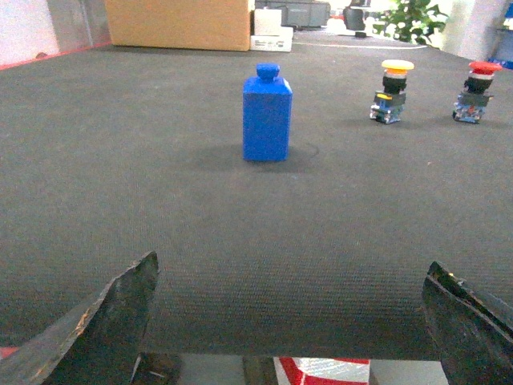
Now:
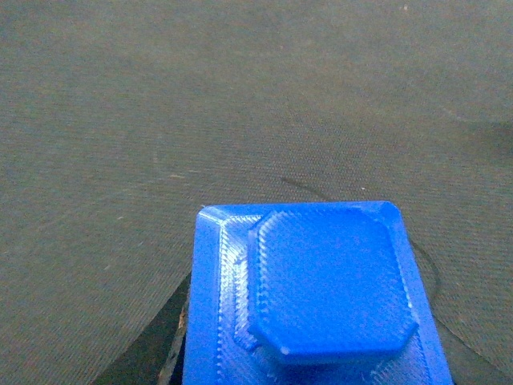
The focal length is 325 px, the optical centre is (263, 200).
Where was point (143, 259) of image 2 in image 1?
[197, 147]
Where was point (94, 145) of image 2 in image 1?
[165, 123]
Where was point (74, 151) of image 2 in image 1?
[156, 124]
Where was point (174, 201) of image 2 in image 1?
[208, 135]
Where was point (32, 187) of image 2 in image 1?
[139, 132]
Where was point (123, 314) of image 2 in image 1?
[192, 158]
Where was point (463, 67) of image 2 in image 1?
[344, 105]
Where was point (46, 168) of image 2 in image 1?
[144, 128]
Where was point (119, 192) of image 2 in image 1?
[182, 134]
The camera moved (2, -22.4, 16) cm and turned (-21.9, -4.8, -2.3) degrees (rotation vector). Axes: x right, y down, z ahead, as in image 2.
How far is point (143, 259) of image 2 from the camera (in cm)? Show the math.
Same point in image 1: (197, 147)
Lens distortion: small
Corrected for the turn = (197, 147) rotated by (21.9, 4.8, 2.3) degrees = (223, 3)
Disparity in y = 3 - 259 = -256 px
Pixels from centre = 3 - 200 = -197 px
Depth = (focal length * move down - pixels from centre * move ahead) / disparity = (325 * (-22.4) - (-197) * 16) / (-256) = (-7280 - (-3152)) / (-256) = -4128 / (-256) = 16.1 cm
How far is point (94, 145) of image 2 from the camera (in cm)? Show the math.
Same point in image 1: (165, 123)
Lens distortion: small
Corrected for the turn = (165, 123) rotated by (21.9, 4.8, 2.3) degrees = (185, -30)
Disparity in y = -30 - 145 = -175 px
Pixels from centre = -30 - 200 = -230 px
Depth = (focal length * move down - pixels from centre * move ahead) / disparity = (325 * (-22.4) - (-230) * 16) / (-175) = (-7280 - (-3680)) / (-175) = -3600 / (-175) = 20.6 cm
